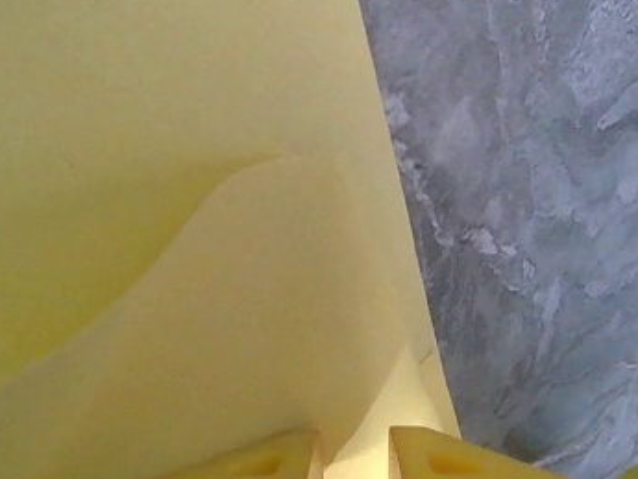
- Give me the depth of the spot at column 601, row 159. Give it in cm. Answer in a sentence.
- The range from the camera to the spot at column 601, row 159 is 12.9cm.
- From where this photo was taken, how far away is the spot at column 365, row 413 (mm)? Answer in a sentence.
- The distance between the lens and the spot at column 365, row 413 is 98mm.
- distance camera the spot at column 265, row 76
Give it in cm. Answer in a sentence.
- Relative to the camera, the spot at column 265, row 76 sits at a depth of 6.9cm.
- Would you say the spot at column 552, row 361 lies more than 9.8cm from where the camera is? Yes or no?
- yes
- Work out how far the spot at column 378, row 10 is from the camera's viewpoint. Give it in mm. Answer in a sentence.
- The spot at column 378, row 10 is at a depth of 78mm.
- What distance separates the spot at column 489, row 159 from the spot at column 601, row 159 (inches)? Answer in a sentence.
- As the crow flies, the spot at column 489, row 159 to the spot at column 601, row 159 is 1.5in.
